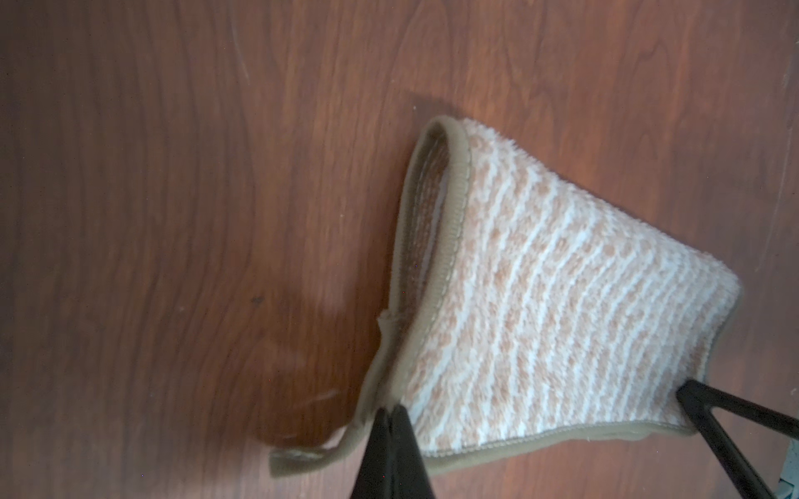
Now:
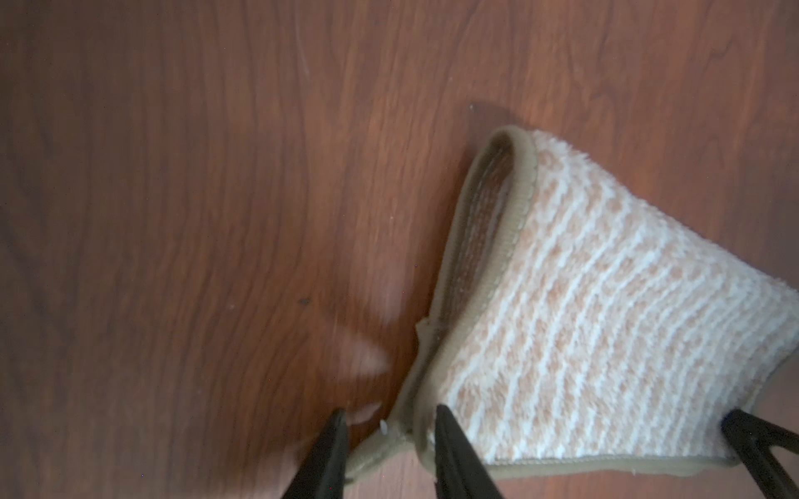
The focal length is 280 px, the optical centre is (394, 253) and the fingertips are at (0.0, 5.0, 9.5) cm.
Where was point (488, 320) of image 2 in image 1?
[454, 306]
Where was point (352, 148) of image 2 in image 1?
[298, 150]
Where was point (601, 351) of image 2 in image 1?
[548, 328]
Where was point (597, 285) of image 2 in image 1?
[538, 265]
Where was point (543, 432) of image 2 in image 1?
[503, 411]
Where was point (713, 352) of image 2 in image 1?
[657, 324]
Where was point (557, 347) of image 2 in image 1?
[507, 327]
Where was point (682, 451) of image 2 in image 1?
[629, 416]
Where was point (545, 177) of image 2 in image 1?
[478, 158]
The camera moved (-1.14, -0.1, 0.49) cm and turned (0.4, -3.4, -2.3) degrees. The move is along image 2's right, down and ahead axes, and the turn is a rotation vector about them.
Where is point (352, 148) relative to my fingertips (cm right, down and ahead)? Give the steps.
Match in image 1: (298, 150)
Lens distortion: small
With the camera's turn undone = (298, 150) rotated by (-0.4, 3.4, 2.3) degrees = (320, 151)
Shift in x = 320 - 352 = -32 px
Pixels from centre = 320 - 394 = -74 px
Depth = (focal length · move right - pixels from centre · move ahead) / shift = (280 · (-1.14) - (-74) · 0.49) / (-32) = (-319.2 - (-36.26)) / (-32) = -282.94 / (-32) = 8.8 cm
Right of the camera ≈ -1.3 cm
Down from the camera ≈ -3.1 cm
From the fingertips = (right, down, depth) - fingertips = (-1.3, -3.1, 8.8) - (0.0, 5.0, 9.5) = (-1.3, -8.1, -0.7) cm
Between the fingers? no
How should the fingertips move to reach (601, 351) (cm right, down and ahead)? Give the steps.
Match in image 1: (548, 328)
Lens distortion: small
With the camera's turn undone = (548, 328) rotated by (-0.4, 3.4, 2.3) degrees = (567, 339)
Shift in x = 567 - 601 = -34 px
Pixels from centre = 567 - 394 = 173 px
Depth = (focal length · move right - pixels from centre · move ahead) / shift = (280 · (-1.14) - 173 · 0.49) / (-34) = (-319.2 - 84.77) / (-34) = -403.97 / (-34) = 11.9 cm
Right of the camera ≈ 8.8 cm
Down from the camera ≈ 3.9 cm
From the fingertips = (right, down, depth) - fingertips = (8.8, 3.9, 11.9) - (0.0, 5.0, 9.5) = (8.8, -1.1, 2.4) cm
Between the fingers? no
